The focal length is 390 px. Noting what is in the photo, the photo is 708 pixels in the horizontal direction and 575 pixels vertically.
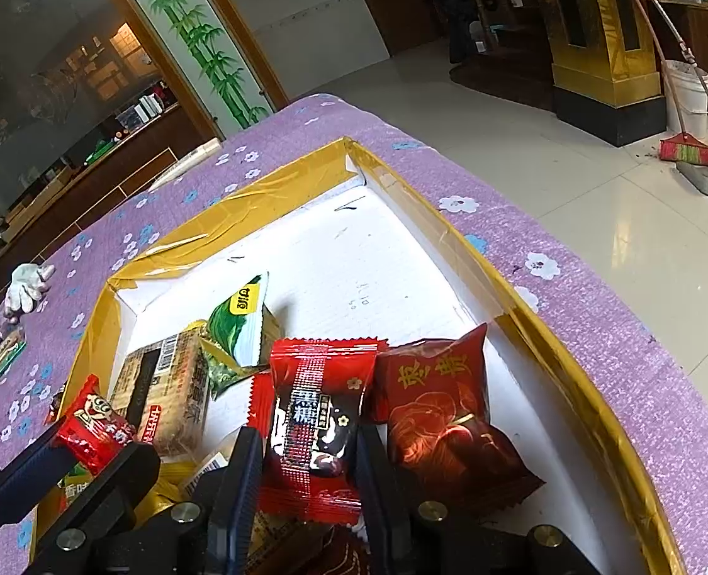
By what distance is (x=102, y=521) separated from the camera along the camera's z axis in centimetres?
5.9

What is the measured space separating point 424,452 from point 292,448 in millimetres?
40

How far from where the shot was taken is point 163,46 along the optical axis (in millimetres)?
927

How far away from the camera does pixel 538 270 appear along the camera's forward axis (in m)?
0.17

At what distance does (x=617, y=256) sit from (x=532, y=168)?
26.11 inches

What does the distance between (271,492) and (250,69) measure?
1.35m

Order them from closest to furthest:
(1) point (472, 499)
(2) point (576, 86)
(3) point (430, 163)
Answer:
(1) point (472, 499)
(3) point (430, 163)
(2) point (576, 86)

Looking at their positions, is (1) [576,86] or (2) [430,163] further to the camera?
(1) [576,86]

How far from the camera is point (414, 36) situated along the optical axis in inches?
157.91

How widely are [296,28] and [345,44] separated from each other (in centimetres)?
59.3

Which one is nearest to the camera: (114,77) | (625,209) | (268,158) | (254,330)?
(254,330)

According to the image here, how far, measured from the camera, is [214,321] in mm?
179

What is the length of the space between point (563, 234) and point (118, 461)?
1455 mm

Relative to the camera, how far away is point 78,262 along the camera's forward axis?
503 mm

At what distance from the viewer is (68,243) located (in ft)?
1.93

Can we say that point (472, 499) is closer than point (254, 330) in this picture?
Yes

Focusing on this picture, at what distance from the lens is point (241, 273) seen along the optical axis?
0.877 feet

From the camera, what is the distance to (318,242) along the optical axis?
257 millimetres

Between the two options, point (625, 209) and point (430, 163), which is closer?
point (430, 163)

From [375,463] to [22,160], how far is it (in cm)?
166.0

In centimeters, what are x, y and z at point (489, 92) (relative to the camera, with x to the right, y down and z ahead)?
(98.9, -140.7, 240.0)

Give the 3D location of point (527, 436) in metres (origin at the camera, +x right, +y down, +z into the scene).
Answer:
(0.062, 0.049, 0.118)

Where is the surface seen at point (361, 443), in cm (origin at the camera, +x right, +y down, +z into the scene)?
(0.3, 4.4, 10.5)
